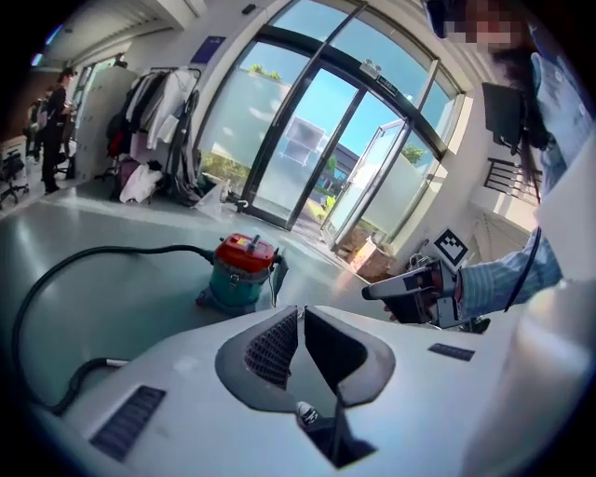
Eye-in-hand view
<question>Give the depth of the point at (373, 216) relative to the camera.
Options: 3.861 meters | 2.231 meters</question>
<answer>2.231 meters</answer>
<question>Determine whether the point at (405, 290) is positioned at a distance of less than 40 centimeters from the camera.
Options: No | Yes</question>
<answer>Yes</answer>
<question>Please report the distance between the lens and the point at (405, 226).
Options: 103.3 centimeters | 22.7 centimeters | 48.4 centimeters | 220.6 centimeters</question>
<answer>220.6 centimeters</answer>
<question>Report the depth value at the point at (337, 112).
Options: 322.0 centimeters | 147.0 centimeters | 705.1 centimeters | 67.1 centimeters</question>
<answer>147.0 centimeters</answer>
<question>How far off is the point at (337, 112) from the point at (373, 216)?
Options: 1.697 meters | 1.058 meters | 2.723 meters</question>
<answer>1.697 meters</answer>
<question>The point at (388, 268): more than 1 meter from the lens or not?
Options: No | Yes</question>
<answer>Yes</answer>
